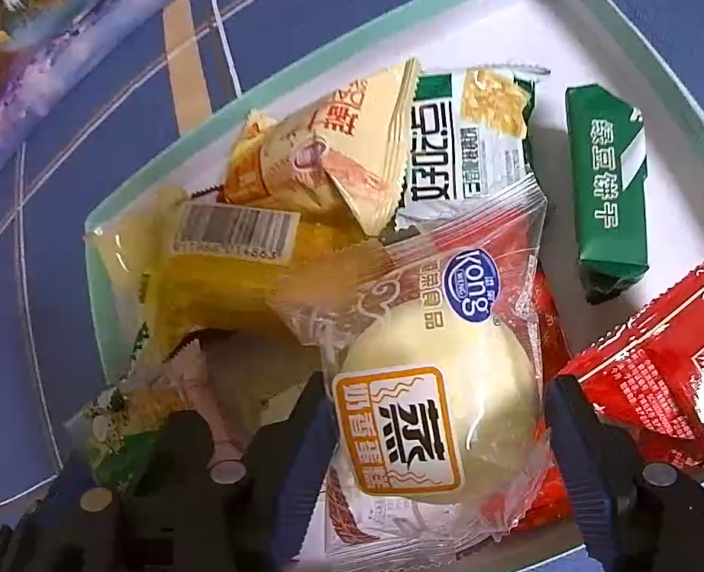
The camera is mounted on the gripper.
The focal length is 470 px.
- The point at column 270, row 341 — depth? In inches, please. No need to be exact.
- Around 8 in.
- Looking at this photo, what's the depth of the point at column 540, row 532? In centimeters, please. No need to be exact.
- It's about 16 cm away.
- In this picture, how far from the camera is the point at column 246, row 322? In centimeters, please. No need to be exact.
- It's roughly 18 cm from the lens.
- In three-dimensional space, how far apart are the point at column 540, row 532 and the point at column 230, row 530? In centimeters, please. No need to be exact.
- 14 cm or so.
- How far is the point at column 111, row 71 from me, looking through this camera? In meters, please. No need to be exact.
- About 0.32 m from the camera.
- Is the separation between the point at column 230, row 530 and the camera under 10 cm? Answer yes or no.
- Yes.
